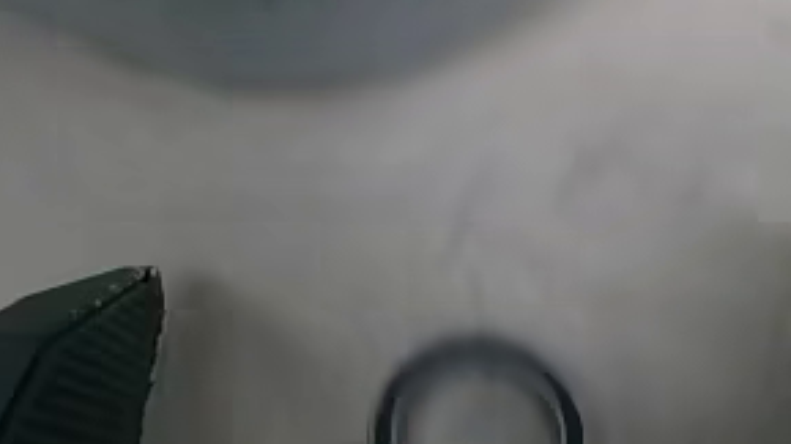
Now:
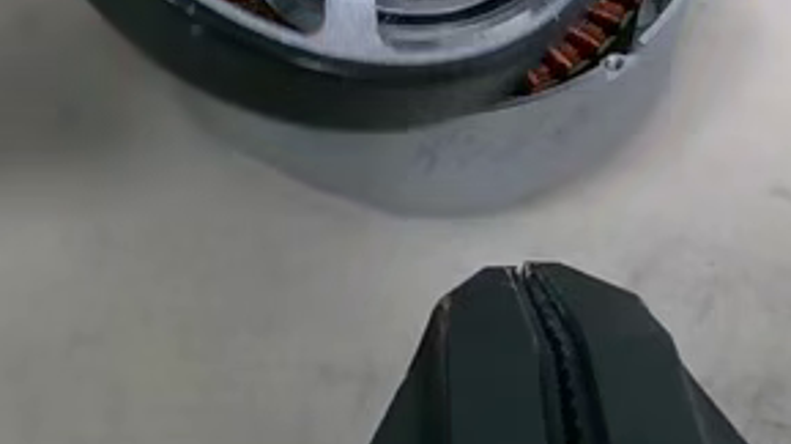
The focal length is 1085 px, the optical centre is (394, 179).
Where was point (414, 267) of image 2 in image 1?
[264, 168]
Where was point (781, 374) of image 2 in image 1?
out of view
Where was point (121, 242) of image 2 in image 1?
out of view
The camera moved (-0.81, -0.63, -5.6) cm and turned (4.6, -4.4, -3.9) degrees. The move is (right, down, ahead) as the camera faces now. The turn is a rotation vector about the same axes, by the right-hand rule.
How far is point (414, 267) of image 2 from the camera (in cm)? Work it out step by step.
In image 1: (264, 168)
Lens distortion: small
Corrected for the turn = (264, 168) rotated by (-4.6, 4.4, 3.9) degrees = (346, 249)
Disparity in x = 346 - 414 = -68 px
Pixels from centre = 346 - 394 = -48 px
Depth = (focal length · move right - pixels from centre · move ahead) / disparity = (1085 · (-0.81) - (-48) · (-5.6)) / (-68) = (-878.85 - 268.8) / (-68) = -1147.65 / (-68) = 16.9 cm
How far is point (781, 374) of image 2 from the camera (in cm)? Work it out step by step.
In image 1: out of view, so can't triangulate
Depth ≈ 16.2 cm
